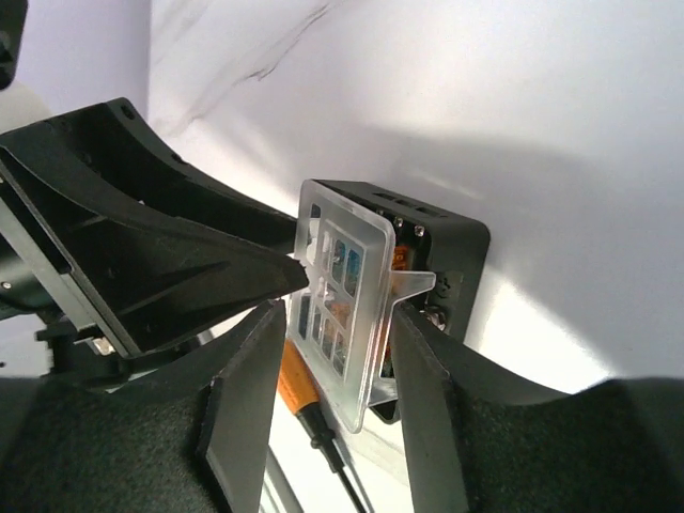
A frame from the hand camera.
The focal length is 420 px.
pixel <421, 46> or pixel <368, 389> in front - Pixel <368, 389>.
pixel <348, 208> or pixel <106, 17> in front - Pixel <348, 208>.
pixel <0, 291> or pixel <500, 190> in front - Pixel <500, 190>.
depth of pixel <516, 236> - 6.0 inches.
real distance pixel <516, 236> to pixel <0, 291> - 8.7 inches.
distance between pixel <106, 17> and pixel <368, 389> - 25.7 inches.
